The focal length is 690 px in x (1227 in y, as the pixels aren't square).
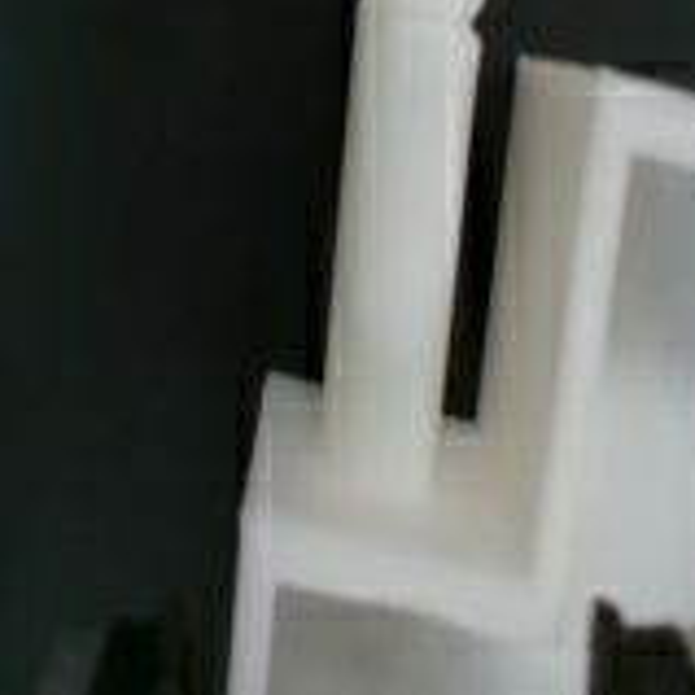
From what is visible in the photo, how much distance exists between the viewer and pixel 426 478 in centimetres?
8.3

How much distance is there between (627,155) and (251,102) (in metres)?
0.050

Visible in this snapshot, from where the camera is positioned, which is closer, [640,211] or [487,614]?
[487,614]

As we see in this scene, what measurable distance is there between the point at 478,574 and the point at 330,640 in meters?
0.039

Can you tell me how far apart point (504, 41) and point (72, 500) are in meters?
0.073

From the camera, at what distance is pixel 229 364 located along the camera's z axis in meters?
0.101

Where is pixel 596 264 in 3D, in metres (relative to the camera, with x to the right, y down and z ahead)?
(0.025, -0.005, 0.069)

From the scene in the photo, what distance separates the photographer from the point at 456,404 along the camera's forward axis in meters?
0.102

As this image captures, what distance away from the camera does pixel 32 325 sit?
0.100 metres

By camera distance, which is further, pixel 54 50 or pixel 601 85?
pixel 54 50

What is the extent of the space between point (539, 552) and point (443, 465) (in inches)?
0.69

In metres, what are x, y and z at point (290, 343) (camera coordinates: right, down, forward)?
(-0.008, 0.000, 0.101)

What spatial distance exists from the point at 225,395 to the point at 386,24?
0.042m

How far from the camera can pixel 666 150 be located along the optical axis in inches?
2.66

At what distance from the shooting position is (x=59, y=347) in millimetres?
100

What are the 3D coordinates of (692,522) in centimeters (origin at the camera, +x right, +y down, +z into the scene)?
(5.2, 1.5, 10.6)

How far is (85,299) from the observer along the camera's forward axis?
9.9cm

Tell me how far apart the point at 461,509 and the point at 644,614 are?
4.3 centimetres

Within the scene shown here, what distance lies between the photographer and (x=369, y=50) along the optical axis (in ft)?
0.257

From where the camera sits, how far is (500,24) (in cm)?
9.5

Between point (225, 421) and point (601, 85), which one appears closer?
point (601, 85)
